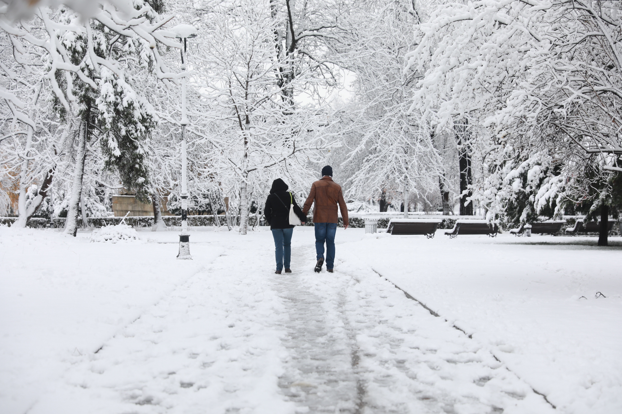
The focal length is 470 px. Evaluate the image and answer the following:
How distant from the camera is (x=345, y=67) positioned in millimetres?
26375

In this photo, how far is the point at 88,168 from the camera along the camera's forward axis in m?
23.0

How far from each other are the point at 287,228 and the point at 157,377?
6.17 metres

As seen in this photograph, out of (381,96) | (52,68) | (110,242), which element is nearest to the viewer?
(52,68)

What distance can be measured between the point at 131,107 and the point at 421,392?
52.8 feet

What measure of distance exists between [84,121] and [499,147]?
50.4 feet

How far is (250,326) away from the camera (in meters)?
5.46

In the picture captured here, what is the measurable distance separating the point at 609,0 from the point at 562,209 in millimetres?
11561

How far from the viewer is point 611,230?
24922mm

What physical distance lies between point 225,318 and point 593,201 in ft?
49.4

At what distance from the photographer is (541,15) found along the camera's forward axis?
6977 millimetres

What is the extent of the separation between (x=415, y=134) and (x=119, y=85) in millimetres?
16661

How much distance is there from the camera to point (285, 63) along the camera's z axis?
78.5 feet

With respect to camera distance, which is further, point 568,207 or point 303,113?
point 303,113

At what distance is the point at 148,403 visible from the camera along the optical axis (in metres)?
3.31

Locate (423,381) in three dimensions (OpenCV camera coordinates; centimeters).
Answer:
(89, 139, 374)

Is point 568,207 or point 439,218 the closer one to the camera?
point 568,207

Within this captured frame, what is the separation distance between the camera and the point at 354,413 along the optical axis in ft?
10.3

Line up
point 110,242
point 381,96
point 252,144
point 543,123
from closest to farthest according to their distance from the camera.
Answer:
point 543,123 < point 110,242 < point 252,144 < point 381,96

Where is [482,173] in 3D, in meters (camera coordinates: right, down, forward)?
(5.26, -1.02, 14.47)

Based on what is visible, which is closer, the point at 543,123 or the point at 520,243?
the point at 543,123

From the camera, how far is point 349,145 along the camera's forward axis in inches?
1352

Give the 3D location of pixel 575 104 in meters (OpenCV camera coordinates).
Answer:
(3.72, -1.44, 6.64)
